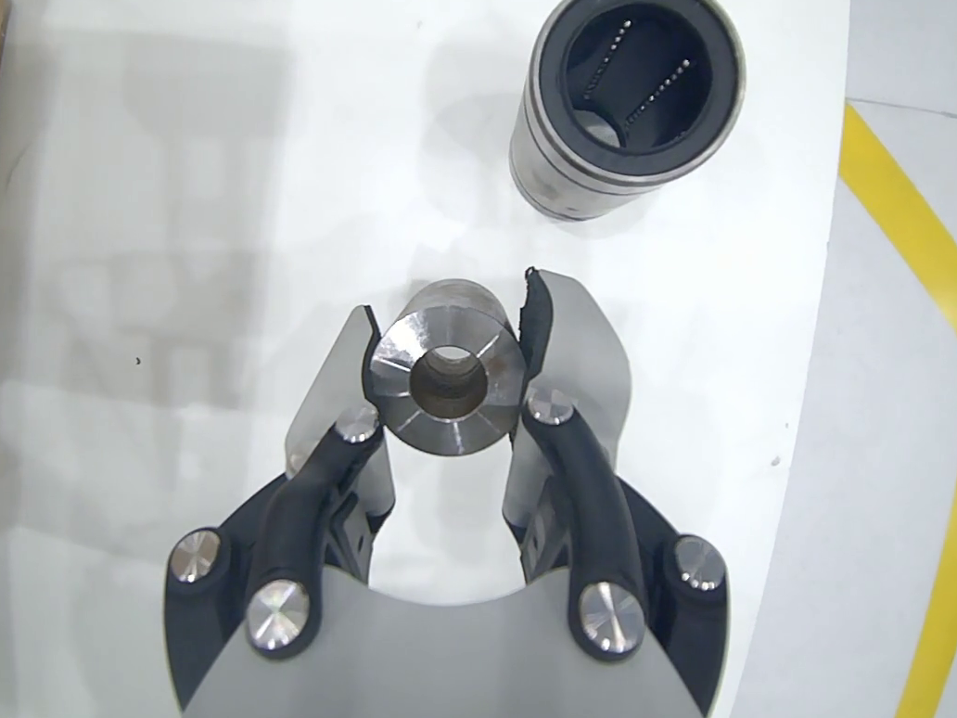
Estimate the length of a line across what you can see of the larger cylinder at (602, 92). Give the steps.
True span ≈ 5.0 cm
Opposite edges: (527, 75), (734, 124)
Span in pixels = sqrt((734 - 527)^2 + (124 - 75)^2) = 213 px
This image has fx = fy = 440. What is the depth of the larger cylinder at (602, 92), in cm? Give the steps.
Depth = focal length * true span / span in pixels = 440 * 5.0 / 213 = 10.3 cm
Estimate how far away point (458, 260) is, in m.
0.176
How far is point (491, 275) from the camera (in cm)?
17.6
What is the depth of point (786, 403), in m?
0.173
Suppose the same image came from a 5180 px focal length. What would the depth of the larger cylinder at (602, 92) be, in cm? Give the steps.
Depth = focal length * true span / span in pixels = 5180 * 5.0 / 213 = 121.6 cm
